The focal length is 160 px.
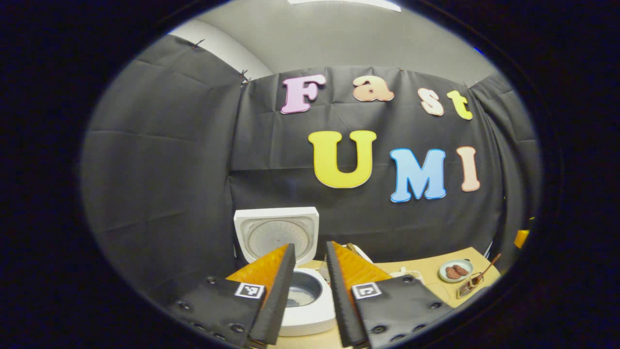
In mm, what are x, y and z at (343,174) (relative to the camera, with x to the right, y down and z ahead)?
(169, -8, 775)

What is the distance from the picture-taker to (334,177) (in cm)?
78.6

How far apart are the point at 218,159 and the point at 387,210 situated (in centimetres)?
102.2

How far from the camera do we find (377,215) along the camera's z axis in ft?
2.405

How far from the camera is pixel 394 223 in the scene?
2.329 ft

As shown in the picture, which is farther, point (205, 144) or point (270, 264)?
point (205, 144)

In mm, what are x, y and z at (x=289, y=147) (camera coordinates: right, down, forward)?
(-119, -183, 853)

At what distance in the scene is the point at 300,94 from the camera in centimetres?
86.8

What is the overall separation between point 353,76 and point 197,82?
3.203 ft

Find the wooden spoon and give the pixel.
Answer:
(484, 271)

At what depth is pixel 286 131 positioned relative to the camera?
0.864 m

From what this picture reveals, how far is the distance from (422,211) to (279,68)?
304.9 centimetres

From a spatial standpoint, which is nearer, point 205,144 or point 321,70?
point 205,144

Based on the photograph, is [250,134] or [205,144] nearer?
[205,144]

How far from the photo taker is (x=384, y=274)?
2.97 inches

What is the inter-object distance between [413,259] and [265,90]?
1618 mm

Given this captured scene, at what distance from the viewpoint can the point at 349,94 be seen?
78.8 cm

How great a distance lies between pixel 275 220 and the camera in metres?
0.424
